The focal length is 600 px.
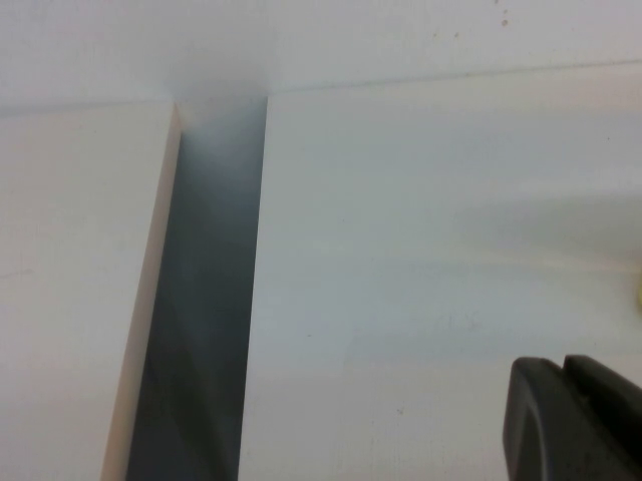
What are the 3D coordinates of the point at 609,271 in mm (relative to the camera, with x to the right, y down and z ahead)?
(167, 13, 349)

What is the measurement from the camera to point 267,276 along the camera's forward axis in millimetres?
373

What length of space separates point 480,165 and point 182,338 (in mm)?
469

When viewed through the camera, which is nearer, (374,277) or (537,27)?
(374,277)

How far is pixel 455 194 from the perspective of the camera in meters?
0.419

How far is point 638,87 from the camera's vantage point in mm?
517

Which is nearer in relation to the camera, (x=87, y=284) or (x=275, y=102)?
(x=87, y=284)

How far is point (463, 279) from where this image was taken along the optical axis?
0.355 metres

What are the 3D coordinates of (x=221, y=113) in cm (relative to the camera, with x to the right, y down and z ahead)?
(-9.2, -13.0, 58.4)

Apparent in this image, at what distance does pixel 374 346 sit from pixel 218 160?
1.149ft

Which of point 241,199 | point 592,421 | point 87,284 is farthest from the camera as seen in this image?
point 241,199

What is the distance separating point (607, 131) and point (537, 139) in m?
0.055

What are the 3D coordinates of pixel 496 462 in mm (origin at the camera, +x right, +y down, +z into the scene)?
(78, 94, 267)

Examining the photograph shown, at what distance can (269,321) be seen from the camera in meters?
0.345

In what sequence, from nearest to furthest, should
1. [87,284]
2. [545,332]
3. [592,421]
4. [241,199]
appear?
[592,421] < [545,332] < [87,284] < [241,199]

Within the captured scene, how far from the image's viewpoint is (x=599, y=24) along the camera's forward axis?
0.527 metres

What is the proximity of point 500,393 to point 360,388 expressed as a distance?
0.067 metres

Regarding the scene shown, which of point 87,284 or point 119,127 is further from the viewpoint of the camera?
point 119,127

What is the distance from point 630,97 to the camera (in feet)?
1.655

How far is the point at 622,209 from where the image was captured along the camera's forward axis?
15.42 inches

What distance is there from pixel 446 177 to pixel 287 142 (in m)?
0.135

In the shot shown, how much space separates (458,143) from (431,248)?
127mm

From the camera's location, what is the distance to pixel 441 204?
41.2 cm
